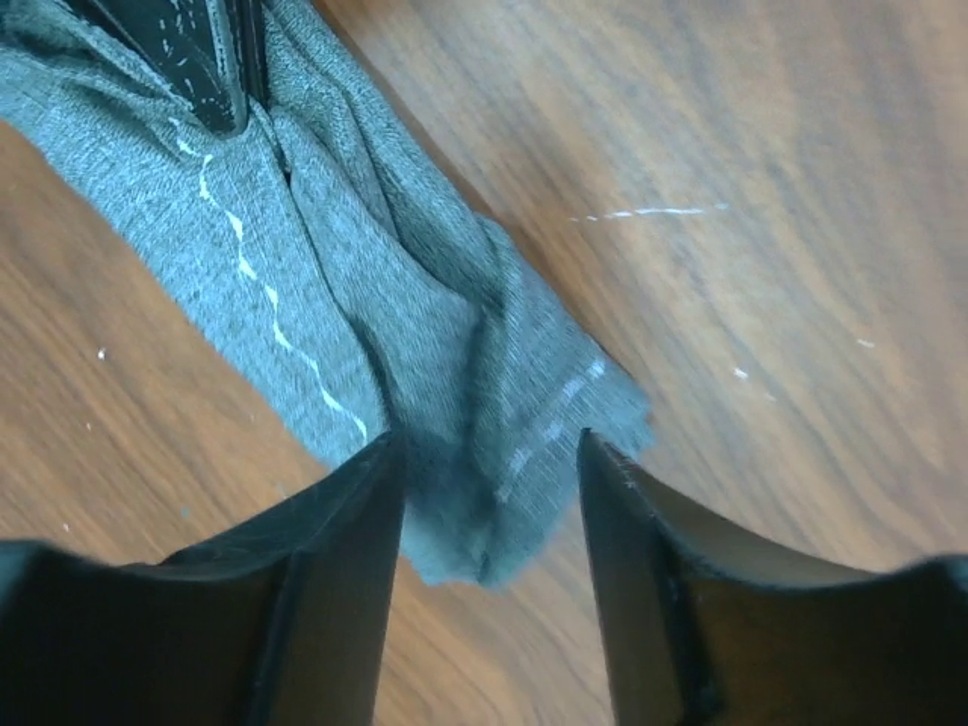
Operator: What depth would a depth sensor at the camera report for the dark grey napkin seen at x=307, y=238 (cm)? No need to be exact. Write numbers in words.
Robot: sixteen centimetres
Operator: How far to the left or right of where the gripper is pointing is the dark grey napkin (cm)? No need to be exact. Write numbers in words.
Robot: five centimetres to the left
